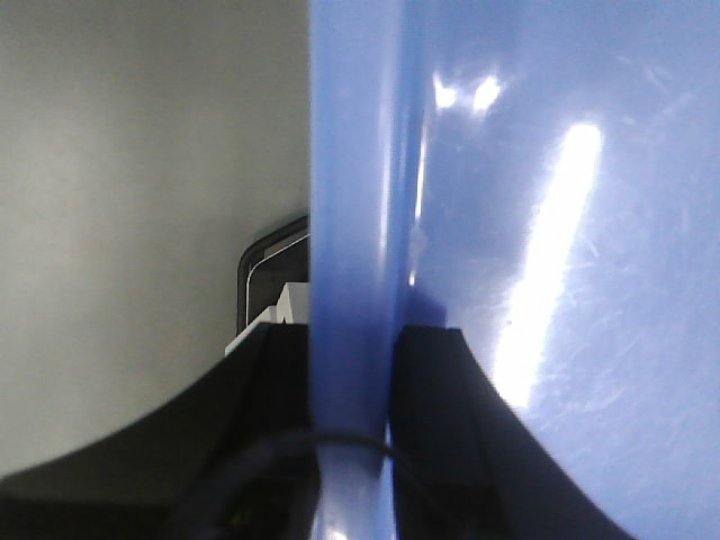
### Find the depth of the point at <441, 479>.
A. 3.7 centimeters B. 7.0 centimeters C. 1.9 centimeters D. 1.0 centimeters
B. 7.0 centimeters

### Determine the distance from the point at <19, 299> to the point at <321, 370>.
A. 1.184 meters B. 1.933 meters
A. 1.184 meters

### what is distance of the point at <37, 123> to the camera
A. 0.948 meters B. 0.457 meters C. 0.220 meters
A. 0.948 meters

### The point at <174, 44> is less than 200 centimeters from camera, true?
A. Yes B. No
A. Yes

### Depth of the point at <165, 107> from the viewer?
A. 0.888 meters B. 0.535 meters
A. 0.888 meters

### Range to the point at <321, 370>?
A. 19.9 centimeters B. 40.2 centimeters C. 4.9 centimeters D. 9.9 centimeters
D. 9.9 centimeters

